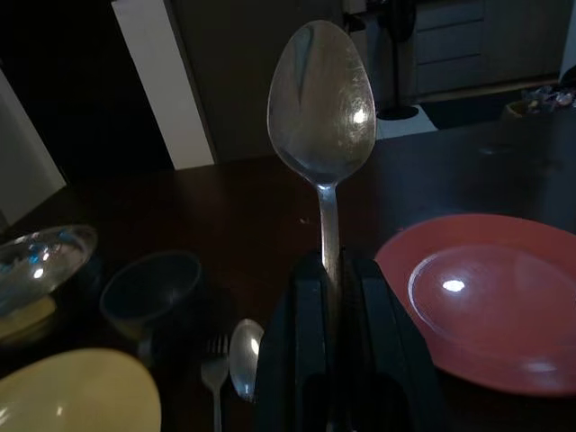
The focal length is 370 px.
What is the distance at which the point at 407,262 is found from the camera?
0.368 meters

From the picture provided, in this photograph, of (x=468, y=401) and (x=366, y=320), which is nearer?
(x=366, y=320)

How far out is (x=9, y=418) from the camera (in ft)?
0.923

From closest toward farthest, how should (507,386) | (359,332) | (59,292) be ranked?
(359,332) → (507,386) → (59,292)

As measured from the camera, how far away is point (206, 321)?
339 millimetres

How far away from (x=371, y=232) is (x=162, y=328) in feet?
0.849

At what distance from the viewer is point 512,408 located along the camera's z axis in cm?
23.5

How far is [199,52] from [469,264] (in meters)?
0.928

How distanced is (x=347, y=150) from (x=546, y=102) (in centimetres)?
162.5

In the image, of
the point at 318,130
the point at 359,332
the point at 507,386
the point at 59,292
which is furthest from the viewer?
the point at 59,292

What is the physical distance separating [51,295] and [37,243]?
0.124m

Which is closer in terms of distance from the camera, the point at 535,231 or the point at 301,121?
the point at 301,121

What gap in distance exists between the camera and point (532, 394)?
0.735 feet

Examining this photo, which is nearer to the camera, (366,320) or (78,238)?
(366,320)

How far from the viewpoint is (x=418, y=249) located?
379 millimetres

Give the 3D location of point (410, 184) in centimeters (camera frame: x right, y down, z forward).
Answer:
(17.7, -3.8, 53.1)

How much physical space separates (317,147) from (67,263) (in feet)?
1.284

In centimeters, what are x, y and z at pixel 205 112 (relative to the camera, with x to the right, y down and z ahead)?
(-25.3, -29.3, 109.4)

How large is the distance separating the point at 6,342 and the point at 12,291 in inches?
3.16

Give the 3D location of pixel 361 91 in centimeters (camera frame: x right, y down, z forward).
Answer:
(2.5, -4.1, 12.6)

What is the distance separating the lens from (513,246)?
36.4 centimetres

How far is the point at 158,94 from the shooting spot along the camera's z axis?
105.0 centimetres

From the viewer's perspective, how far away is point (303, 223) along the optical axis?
19.11 inches
